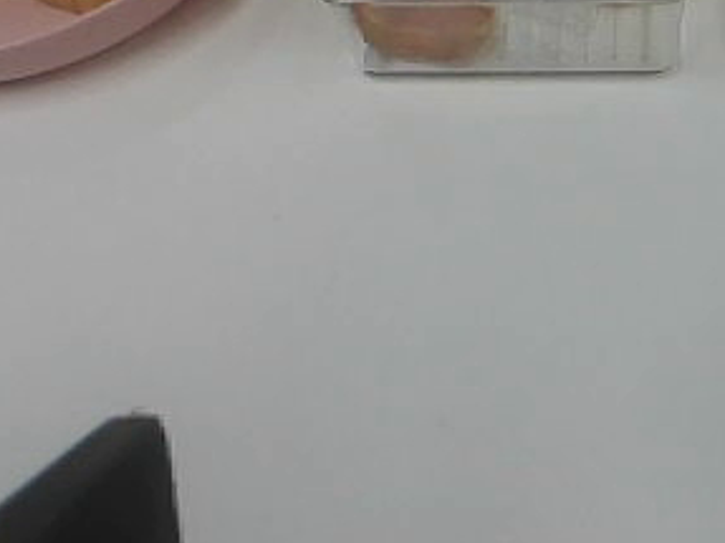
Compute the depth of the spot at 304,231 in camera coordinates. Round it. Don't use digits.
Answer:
forty-four centimetres
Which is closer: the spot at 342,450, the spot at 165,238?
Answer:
the spot at 342,450
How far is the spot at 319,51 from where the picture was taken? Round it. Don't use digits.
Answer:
forty-nine centimetres
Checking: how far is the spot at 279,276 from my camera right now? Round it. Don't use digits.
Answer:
forty-four centimetres
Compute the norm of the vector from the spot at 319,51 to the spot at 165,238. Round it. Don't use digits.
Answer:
ten centimetres
